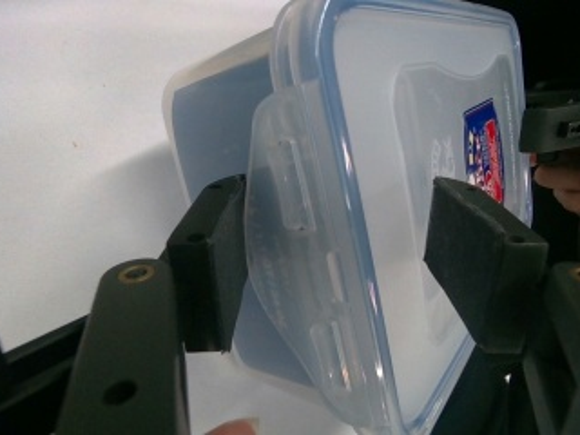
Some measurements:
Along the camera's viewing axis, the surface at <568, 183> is 25.6 cm out.
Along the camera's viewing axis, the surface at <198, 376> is 13.7 cm out.
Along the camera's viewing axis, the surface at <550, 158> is 25.8 cm out.
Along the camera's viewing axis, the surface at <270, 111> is 9.5 cm out.
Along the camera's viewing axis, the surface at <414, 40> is 13.1 cm out.
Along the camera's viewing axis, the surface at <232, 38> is 19.8 cm out.
